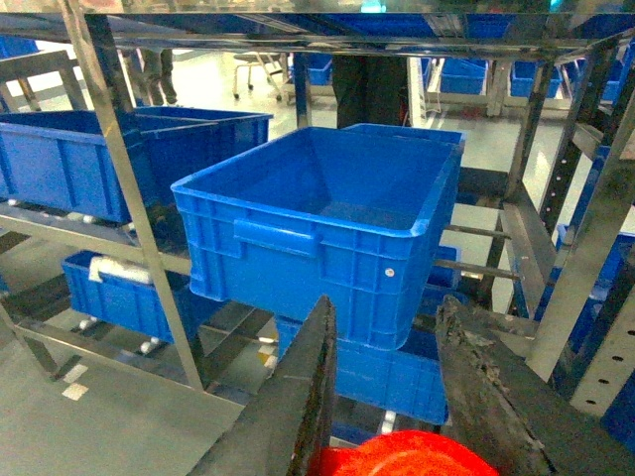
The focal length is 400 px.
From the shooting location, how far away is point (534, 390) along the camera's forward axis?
0.222 ft

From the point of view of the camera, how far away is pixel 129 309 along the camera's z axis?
1091 mm

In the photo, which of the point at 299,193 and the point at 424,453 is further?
the point at 299,193

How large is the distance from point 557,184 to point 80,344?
1370 mm

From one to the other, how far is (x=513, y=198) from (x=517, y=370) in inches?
45.16

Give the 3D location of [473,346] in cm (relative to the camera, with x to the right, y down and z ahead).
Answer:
(2.9, 2.0, 7.8)

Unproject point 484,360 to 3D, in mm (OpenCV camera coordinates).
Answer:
(30, 21, 75)

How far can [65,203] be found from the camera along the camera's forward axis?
2.732ft

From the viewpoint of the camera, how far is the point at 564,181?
1.068m

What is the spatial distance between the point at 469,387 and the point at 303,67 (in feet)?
4.096

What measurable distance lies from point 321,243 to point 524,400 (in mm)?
386

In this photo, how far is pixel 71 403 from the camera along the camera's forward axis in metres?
1.214

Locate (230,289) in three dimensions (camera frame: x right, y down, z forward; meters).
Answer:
(-0.130, 0.059, 0.553)

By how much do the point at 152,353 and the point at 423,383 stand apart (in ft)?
2.385

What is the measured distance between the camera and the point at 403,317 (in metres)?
0.483

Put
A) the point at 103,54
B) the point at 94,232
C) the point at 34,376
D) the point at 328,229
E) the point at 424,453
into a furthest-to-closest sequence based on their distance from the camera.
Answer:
the point at 34,376 → the point at 94,232 → the point at 103,54 → the point at 328,229 → the point at 424,453

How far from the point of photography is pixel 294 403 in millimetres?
65

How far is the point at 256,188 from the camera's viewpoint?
2.293ft

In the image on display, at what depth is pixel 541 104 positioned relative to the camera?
102.5 cm

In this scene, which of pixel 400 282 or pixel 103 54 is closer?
pixel 400 282

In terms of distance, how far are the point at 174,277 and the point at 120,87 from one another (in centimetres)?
35.5

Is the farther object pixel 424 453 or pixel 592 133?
pixel 592 133

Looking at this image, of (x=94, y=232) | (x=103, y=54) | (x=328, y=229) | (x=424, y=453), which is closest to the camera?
(x=424, y=453)
